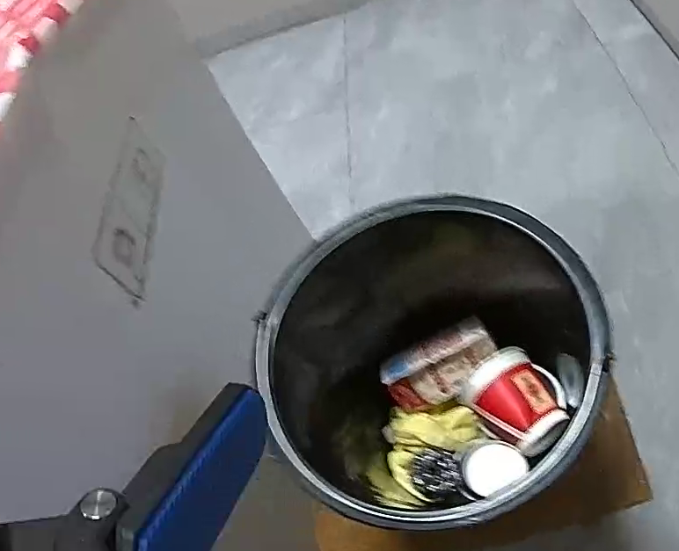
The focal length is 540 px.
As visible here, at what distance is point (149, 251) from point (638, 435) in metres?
0.83

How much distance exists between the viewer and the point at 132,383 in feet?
1.51

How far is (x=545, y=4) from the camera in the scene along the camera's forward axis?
148.6 cm

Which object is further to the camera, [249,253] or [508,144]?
[508,144]

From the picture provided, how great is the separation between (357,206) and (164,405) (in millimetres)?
885

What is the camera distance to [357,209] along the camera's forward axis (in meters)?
1.30

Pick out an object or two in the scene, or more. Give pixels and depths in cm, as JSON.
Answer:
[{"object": "trash bin", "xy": [432, 217], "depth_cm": 39.8}]

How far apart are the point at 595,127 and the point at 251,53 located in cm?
125.8

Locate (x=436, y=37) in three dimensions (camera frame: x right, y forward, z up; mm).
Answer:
(277, 1559, 745)

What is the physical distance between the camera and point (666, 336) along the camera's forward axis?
0.89 meters

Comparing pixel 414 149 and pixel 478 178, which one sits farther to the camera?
pixel 414 149

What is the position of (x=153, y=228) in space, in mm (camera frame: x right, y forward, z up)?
(-202, 555, 45)

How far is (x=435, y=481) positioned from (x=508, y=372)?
118 mm

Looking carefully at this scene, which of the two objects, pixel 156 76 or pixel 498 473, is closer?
pixel 498 473

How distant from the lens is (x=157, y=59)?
61.0cm

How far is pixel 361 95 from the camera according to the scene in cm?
152.1

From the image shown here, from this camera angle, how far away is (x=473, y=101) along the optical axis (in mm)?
1357

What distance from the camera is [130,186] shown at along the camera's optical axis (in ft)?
1.73
